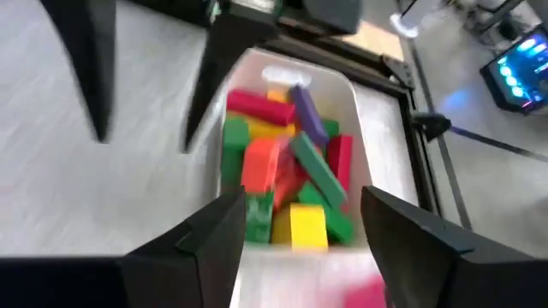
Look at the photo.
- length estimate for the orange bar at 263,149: 0.043 metres
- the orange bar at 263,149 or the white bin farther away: the white bin
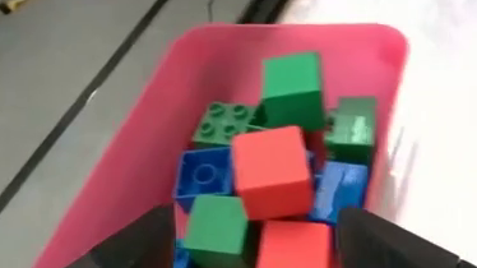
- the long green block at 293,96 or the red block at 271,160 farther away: the long green block
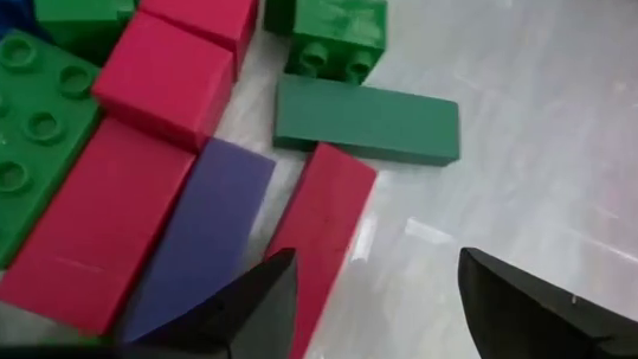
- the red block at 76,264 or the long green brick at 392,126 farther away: the long green brick
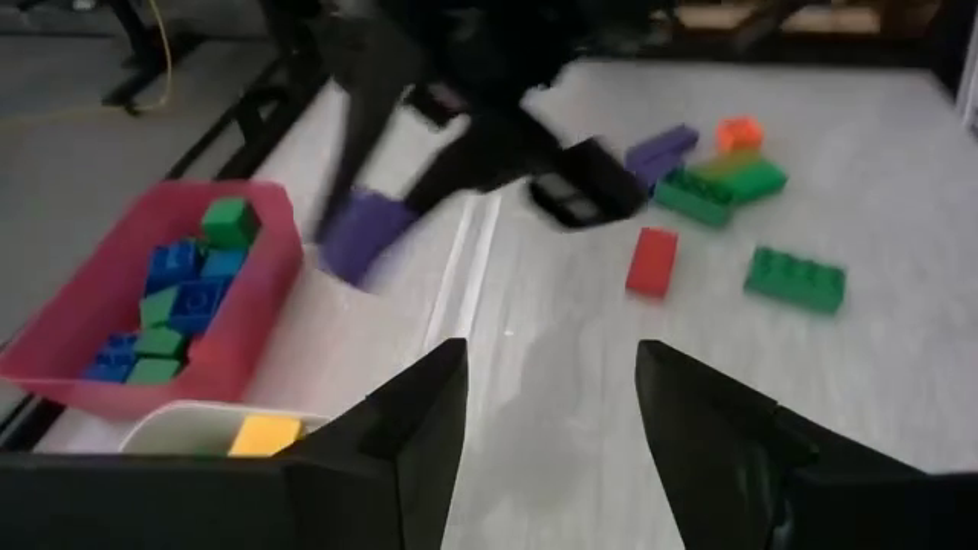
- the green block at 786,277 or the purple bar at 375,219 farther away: the green block
